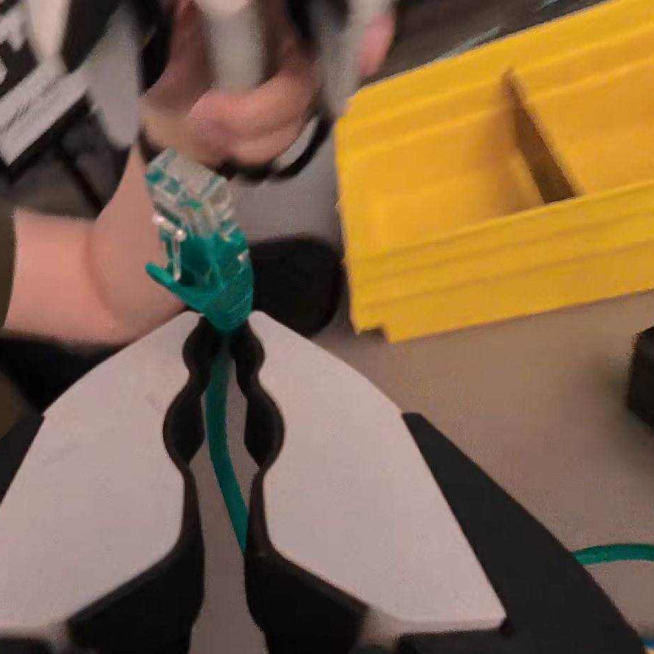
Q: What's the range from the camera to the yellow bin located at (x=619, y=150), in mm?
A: 520 mm.
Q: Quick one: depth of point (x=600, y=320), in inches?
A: 16.3 in.
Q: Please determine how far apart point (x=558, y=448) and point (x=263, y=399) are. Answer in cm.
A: 30.4 cm.
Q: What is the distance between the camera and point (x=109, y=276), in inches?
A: 16.6 in.
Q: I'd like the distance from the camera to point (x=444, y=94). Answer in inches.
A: 20.1 in.
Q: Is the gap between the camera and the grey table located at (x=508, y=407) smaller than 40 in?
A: Yes.
